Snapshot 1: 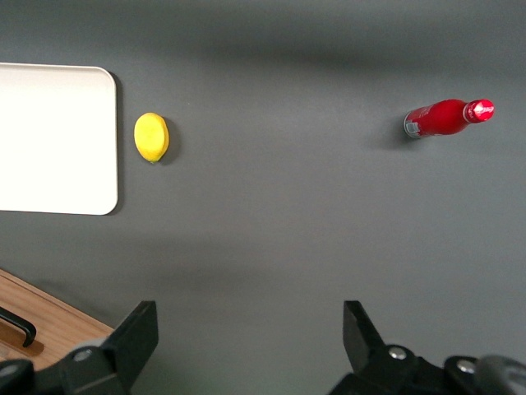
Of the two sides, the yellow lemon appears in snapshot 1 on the left.
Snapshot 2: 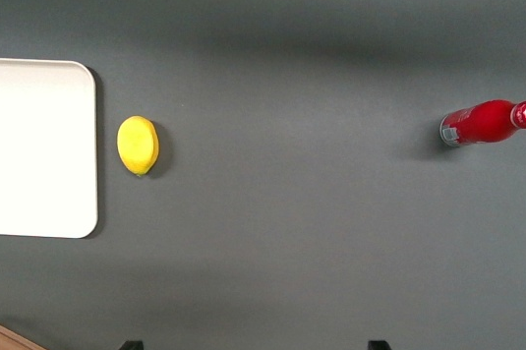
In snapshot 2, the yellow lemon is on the left.
